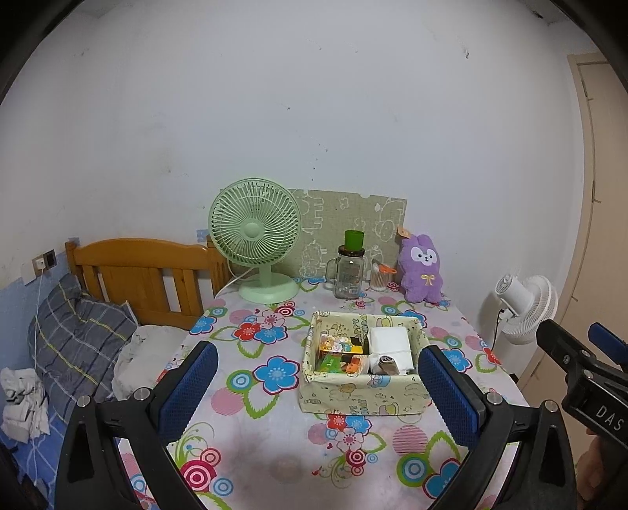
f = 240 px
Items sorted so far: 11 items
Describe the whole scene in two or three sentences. A table with a flowery cover stands against a white wall, holding a green fan, a glass jar, a purple plush toy and a bin of small items. A wooden headboard and bedding are on the left, and a white fan and a door are on the right. Black gripper arms with blue pads reach in from the bottom of the view.
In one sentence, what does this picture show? It shows a bedroom corner with a flower-patterned table holding a fan, a plush toy, a jar and a storage bin, seen from between black grippers.
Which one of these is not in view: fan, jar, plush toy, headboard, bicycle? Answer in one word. Bicycle
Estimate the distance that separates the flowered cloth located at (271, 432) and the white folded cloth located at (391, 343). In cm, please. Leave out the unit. 23.4
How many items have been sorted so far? 11 items
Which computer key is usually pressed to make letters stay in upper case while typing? The Caps Lock key
